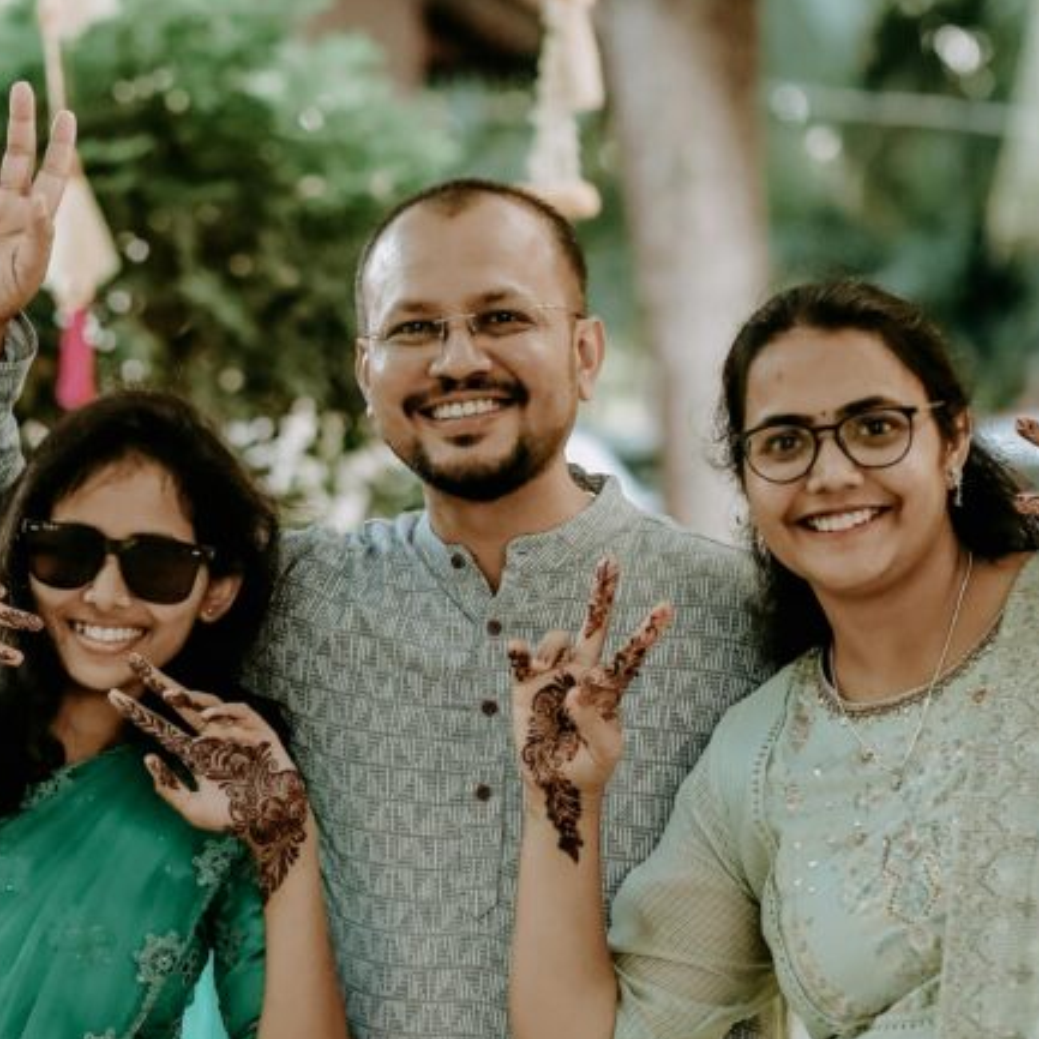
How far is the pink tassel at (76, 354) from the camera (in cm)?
527.0
